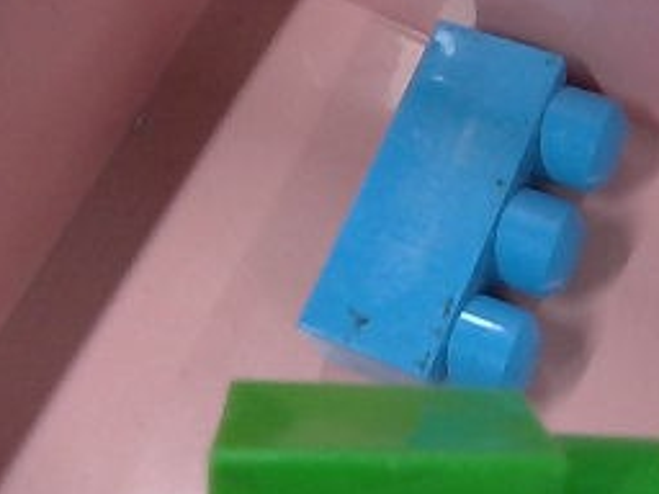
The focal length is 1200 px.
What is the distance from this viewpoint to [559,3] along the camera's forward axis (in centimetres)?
30.1

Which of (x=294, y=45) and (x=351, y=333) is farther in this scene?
(x=294, y=45)

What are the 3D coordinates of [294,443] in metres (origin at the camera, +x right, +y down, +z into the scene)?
(-0.004, 0.022, 0.135)

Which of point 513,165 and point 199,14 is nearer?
point 513,165

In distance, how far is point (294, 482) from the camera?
13.1 cm

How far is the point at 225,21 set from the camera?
38.0 cm

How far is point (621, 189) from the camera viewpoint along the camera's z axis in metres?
0.333

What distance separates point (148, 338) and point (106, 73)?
0.080m

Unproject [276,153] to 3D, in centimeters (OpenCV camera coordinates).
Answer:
(-1.6, -2.9, 36.2)

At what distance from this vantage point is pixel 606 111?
312 millimetres

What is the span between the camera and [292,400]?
154mm

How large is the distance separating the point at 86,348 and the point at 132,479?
0.042 metres

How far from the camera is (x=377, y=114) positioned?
35.8 centimetres

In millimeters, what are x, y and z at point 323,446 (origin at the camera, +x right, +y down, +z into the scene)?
(-1, 22, 134)

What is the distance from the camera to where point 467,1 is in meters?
0.328

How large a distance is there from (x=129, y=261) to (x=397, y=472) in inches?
9.57

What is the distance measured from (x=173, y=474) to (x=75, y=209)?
3.49 inches

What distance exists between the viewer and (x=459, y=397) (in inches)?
6.23

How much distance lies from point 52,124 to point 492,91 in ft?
0.416

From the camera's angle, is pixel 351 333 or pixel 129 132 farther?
pixel 129 132

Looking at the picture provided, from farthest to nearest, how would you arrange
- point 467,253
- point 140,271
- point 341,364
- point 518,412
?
point 140,271
point 341,364
point 467,253
point 518,412

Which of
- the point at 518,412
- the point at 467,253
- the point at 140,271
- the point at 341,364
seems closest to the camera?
the point at 518,412

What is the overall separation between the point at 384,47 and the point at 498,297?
90mm
